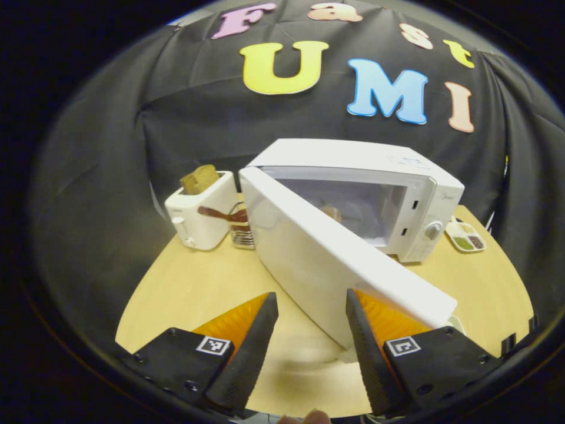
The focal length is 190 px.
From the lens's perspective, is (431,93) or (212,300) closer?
(212,300)

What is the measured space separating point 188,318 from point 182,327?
29 millimetres

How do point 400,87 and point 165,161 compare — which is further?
point 165,161

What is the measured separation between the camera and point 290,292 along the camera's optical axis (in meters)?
0.335

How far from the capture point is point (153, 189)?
0.813m

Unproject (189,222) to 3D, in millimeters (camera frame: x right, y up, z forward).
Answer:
(-243, -28, 445)

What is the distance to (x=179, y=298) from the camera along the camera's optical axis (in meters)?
0.357

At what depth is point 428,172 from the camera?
28.6cm

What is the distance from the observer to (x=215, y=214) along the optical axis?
0.454 metres

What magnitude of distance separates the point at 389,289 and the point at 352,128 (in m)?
0.731

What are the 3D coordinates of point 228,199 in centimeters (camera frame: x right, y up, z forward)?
(-17.5, 4.4, 58.5)

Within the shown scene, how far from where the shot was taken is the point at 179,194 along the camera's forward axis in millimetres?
470

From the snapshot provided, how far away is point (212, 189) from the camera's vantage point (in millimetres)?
493

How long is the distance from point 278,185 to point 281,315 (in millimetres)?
284

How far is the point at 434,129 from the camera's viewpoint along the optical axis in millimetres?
551

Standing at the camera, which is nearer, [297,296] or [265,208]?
[265,208]

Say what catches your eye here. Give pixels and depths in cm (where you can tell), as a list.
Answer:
- divided dish [467, 237]: 40.8 cm
- food [331, 212]
- toaster [198, 219]: 44.8 cm
- microwave [371, 176]: 29.2 cm

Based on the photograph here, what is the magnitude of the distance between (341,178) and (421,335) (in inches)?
11.22
